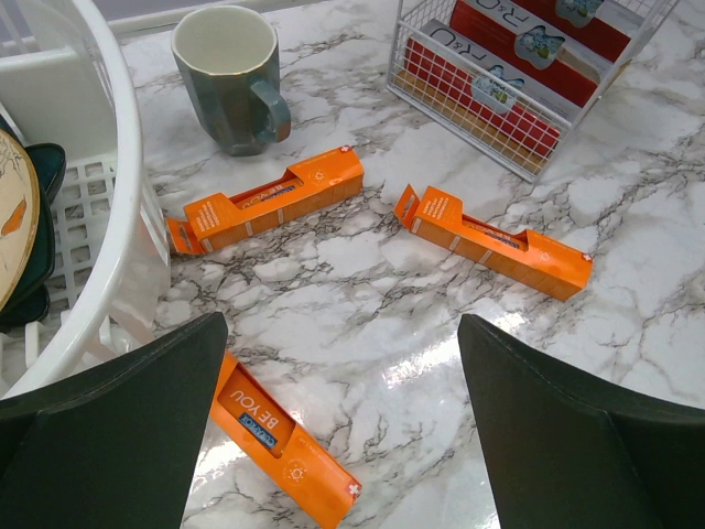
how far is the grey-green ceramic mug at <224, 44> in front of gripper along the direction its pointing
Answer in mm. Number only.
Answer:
301
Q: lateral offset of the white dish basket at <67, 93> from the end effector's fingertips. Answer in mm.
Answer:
left by 230
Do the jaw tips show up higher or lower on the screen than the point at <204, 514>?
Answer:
higher
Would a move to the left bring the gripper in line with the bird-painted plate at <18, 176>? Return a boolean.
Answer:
true
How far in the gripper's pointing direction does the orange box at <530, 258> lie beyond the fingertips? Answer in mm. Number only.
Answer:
163
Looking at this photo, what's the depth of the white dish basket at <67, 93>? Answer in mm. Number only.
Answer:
351
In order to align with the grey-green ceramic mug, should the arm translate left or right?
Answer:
left
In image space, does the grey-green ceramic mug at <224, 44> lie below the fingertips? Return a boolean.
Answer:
false
